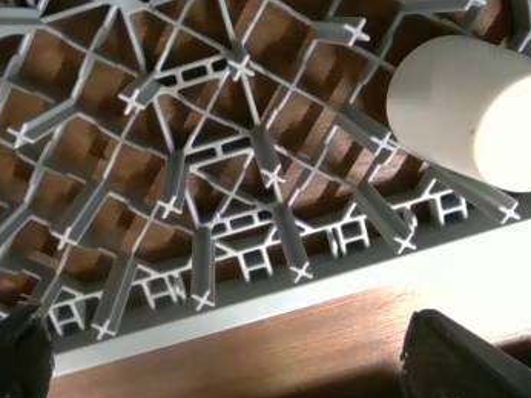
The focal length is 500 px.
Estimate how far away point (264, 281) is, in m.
0.33
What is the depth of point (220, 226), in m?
0.33
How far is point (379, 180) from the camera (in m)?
0.33
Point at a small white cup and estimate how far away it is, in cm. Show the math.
Location: (490, 112)
Edges: (468, 176), (513, 52)
Size in the image = sqrt((513 - 468)**2 + (176 - 52)**2) = 132 px
Physical size ~ 6.2 cm
Depth = focal length * physical size / size in the image = 500 * 6.2 / 132 = 23.5 cm
